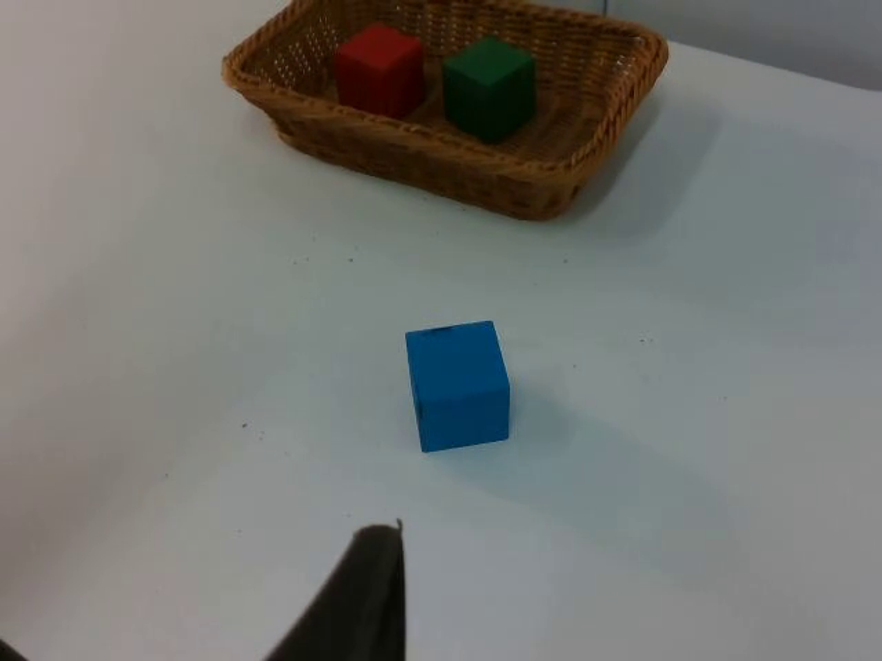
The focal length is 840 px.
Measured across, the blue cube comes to 5.0 cm.
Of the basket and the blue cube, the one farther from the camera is the basket.
